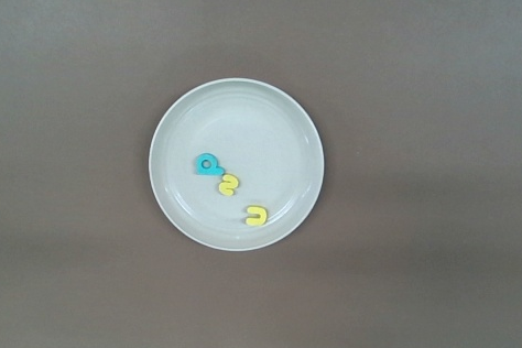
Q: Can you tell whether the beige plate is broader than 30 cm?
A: No.
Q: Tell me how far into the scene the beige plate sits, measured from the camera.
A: 48.7 cm.
